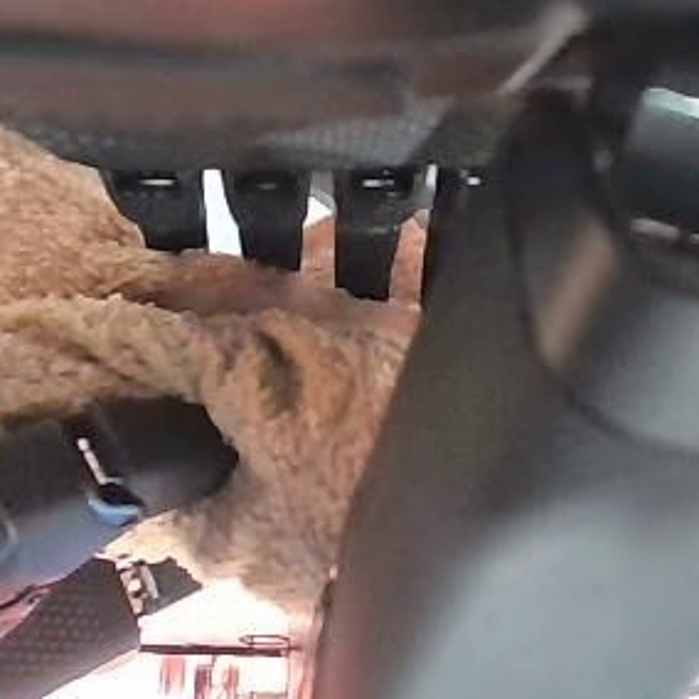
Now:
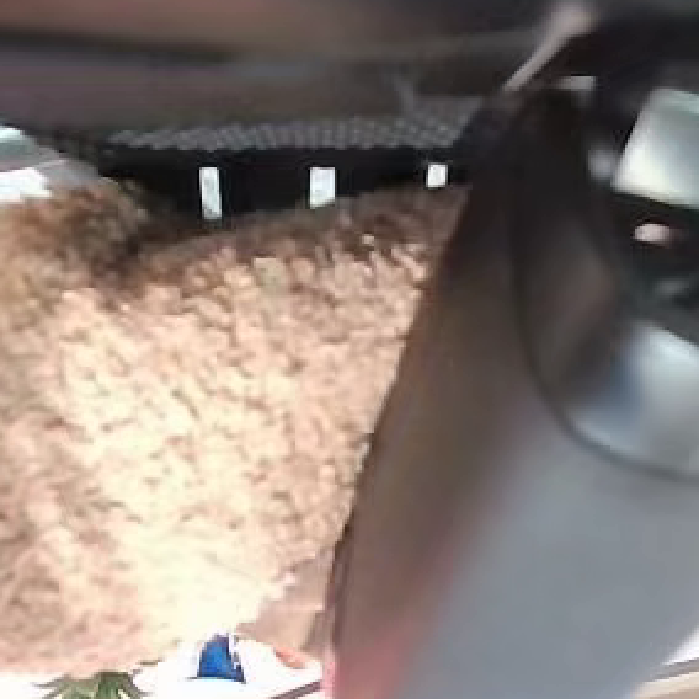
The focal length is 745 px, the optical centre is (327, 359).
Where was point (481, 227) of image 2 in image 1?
on the gripper
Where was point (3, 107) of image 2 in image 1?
on the gripper
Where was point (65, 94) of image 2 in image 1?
on the gripper
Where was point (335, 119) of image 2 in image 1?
on the gripper
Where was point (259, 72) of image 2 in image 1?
on the gripper
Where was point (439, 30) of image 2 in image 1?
on the gripper
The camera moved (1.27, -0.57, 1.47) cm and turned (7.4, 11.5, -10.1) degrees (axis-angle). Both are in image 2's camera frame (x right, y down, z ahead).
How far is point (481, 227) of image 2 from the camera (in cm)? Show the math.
In image 1: it moves with the camera, so can't triangulate
Depth ≈ 7.3 cm
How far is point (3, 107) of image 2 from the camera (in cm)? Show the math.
In image 1: it moves with the camera, so can't triangulate
Depth ≈ 6.4 cm
